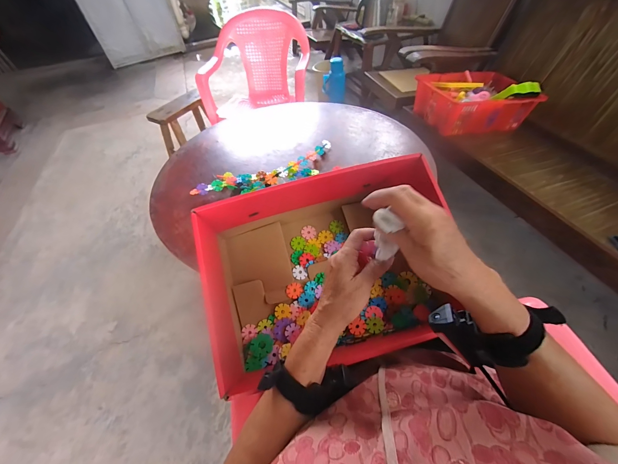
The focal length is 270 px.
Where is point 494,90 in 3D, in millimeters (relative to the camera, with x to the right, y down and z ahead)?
(814, -623, 1207)

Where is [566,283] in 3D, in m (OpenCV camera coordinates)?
(0.981, 0.194, 1.043)

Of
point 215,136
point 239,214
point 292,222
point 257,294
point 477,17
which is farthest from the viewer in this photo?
point 477,17

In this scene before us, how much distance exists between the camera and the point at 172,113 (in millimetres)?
1374

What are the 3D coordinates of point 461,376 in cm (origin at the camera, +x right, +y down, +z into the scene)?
(18.6, 17.6, 33.5)

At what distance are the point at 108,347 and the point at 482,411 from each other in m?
1.217

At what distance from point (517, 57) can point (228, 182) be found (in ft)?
4.520

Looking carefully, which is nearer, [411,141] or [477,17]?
[411,141]

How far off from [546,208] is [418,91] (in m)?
0.705

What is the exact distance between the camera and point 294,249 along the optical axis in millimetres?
585

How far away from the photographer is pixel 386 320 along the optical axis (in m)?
0.517

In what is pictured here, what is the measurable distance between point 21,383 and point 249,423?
3.808ft

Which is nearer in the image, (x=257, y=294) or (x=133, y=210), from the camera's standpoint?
(x=257, y=294)

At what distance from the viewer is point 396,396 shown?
0.311 meters

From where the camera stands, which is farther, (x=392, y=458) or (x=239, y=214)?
(x=239, y=214)

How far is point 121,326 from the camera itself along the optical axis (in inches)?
42.37

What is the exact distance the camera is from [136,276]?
4.030 ft

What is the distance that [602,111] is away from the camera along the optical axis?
3.296ft

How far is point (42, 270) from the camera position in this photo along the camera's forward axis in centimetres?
126.8

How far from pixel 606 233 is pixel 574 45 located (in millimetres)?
771

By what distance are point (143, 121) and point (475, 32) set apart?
7.036ft

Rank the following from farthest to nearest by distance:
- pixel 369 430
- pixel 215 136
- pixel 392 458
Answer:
pixel 215 136 > pixel 369 430 > pixel 392 458

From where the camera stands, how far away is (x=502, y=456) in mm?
202
